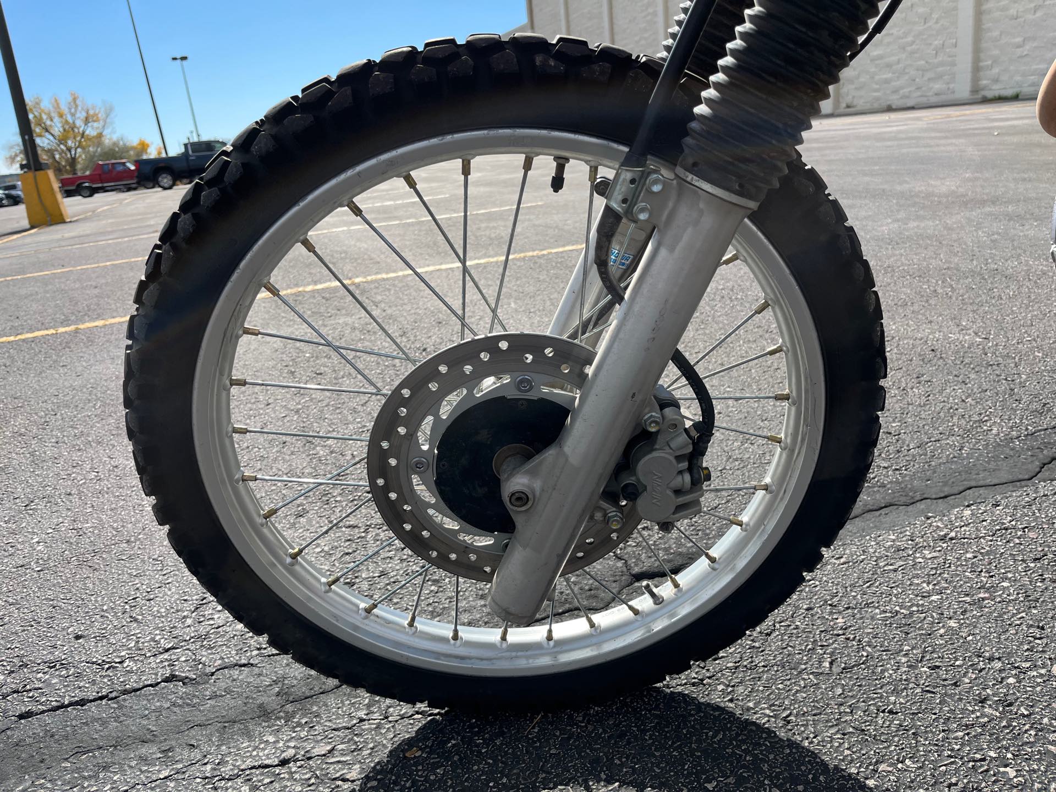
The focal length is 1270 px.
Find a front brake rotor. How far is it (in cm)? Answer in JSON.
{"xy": [472, 447], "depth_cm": 114.6}
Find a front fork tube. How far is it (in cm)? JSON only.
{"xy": [609, 397], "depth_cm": 105.5}
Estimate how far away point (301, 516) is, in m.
1.652
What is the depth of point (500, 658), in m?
1.194
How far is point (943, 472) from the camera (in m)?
1.646
